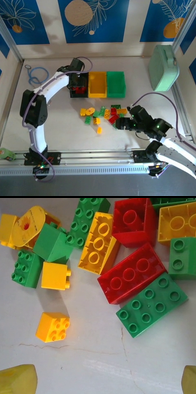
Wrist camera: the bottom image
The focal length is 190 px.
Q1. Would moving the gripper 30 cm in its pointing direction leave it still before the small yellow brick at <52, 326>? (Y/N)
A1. N

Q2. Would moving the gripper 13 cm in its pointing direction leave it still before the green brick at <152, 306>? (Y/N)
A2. N

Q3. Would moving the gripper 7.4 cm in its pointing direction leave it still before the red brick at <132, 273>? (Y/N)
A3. Y

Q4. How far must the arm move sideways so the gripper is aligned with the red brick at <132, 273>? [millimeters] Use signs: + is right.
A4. +22

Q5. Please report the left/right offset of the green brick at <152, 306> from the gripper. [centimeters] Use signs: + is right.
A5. +4.0

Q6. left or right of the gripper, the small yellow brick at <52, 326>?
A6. left

